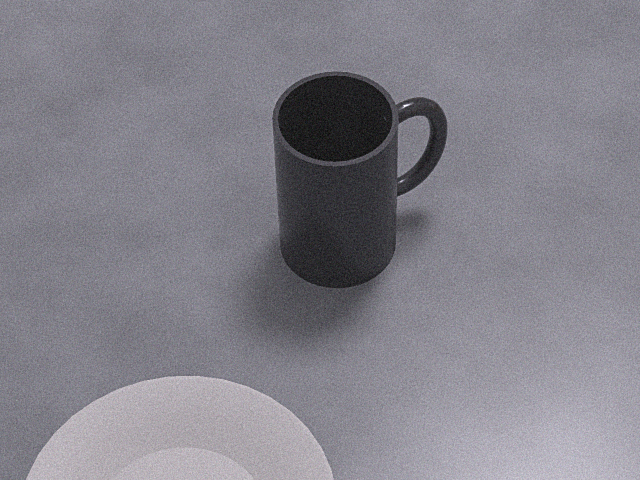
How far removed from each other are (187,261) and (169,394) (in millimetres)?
100

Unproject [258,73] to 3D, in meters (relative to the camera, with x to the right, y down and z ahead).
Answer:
(-0.037, -0.101, 1.117)

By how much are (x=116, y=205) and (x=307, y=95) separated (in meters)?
0.147

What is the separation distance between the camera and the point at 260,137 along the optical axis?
108.6cm

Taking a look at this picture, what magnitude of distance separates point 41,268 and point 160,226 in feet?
0.234

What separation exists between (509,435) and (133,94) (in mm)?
322

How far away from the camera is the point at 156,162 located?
3.528 ft

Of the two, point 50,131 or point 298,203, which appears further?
point 50,131

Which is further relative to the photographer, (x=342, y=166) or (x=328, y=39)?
(x=328, y=39)

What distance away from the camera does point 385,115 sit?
3.192ft

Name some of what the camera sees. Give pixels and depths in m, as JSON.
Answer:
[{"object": "mug", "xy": [349, 196], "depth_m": 0.954}]

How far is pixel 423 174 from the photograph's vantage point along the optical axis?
3.362ft

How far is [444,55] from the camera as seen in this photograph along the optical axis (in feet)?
3.685

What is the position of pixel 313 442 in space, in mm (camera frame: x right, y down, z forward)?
(-3, 103, 935)

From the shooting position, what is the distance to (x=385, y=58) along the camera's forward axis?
1123 millimetres

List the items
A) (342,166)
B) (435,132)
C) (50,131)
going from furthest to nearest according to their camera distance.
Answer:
(50,131)
(435,132)
(342,166)

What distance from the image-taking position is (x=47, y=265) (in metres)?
1.031

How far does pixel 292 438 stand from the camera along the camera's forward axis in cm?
93.9
